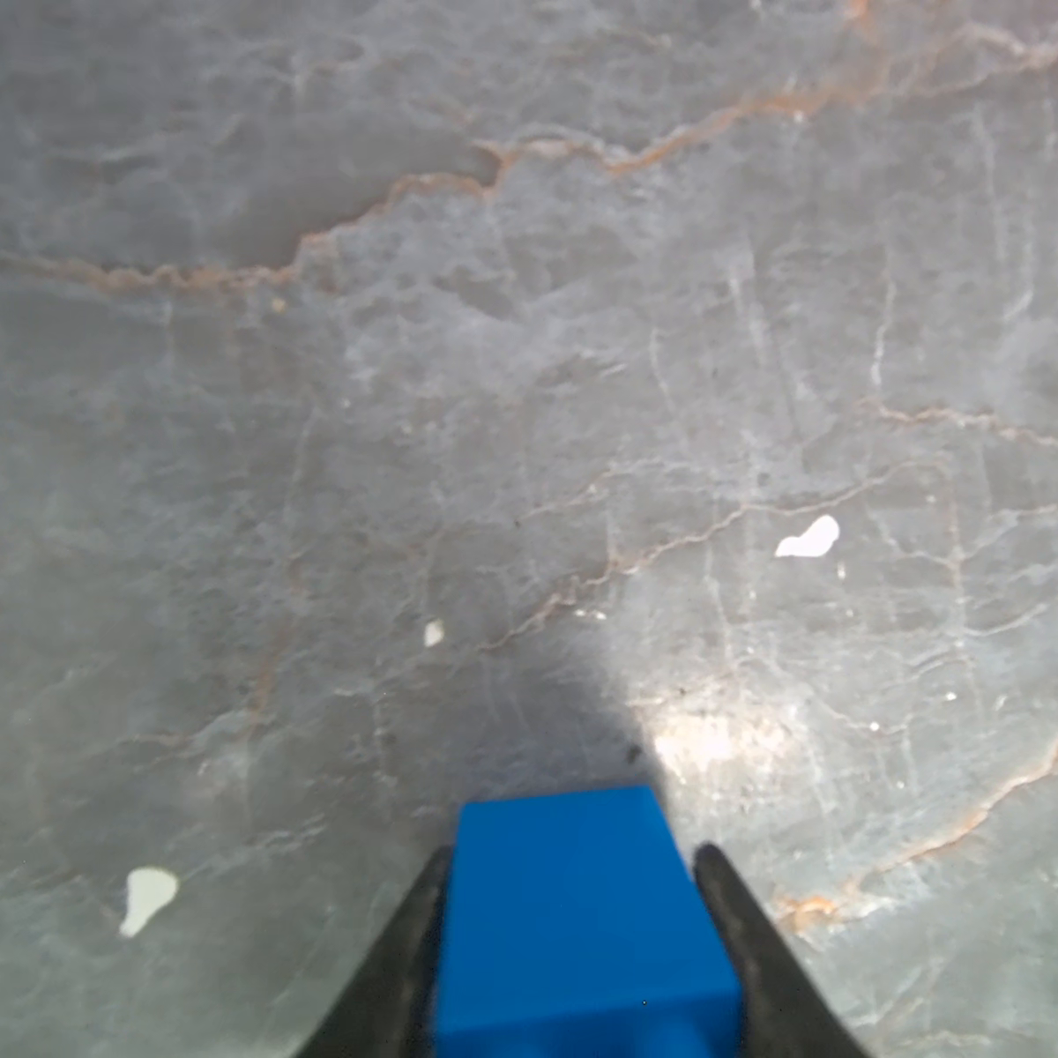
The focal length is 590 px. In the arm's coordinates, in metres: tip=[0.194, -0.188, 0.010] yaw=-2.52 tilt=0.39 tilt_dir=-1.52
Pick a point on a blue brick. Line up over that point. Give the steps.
Blue brick: pixel (581, 960)
Going straight down, the gripper lands at: (566, 848)
Error right in the picture ≈ -0.005 m, ignoring height (the point only appears right of the landing spot because of the viewpoint)
Error up in the picture ≈ 0.010 m, ignoring height (the point only appears below the landing spot because of the viewpoint)
Picture right, in the arm's axes = (cos(yaw), sin(yaw)) = (cos(-2.52), sin(-2.52)) = (-0.813, -0.582)
Picture up, in the arm's axes = (-sin(yaw), cos(yaw)) = (0.582, -0.813)
Move = error right × picture right + error up × picture up = -0.005 × (-0.813, -0.582) + 0.010 × (0.582, -0.813) = (0.010, -0.005) m
New position = tip + move = (0.194, -0.188) + (0.010, -0.005) = (0.204, -0.193) m
Length of the move = √(0.010² + (-0.005)²) = 0.011 m
Lined up before the move (within 0.02 m)? 0.011 < 0.02, so yes
